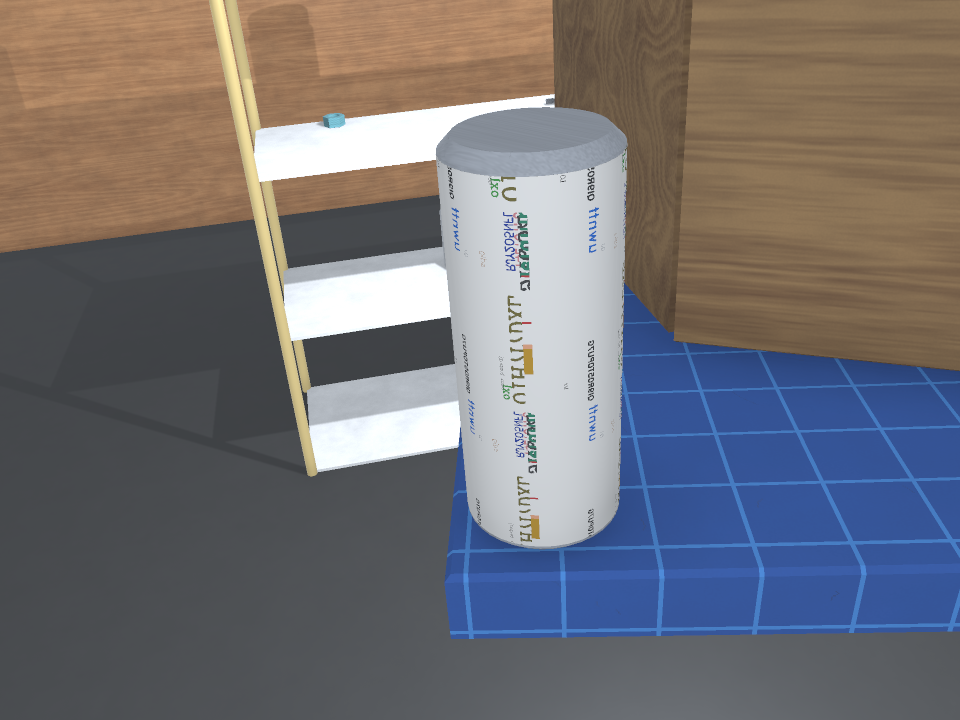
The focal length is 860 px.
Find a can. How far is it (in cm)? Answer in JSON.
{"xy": [537, 317], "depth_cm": 23.7}
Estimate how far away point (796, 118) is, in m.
0.329
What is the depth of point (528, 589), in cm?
27.7
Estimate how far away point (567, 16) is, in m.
0.476
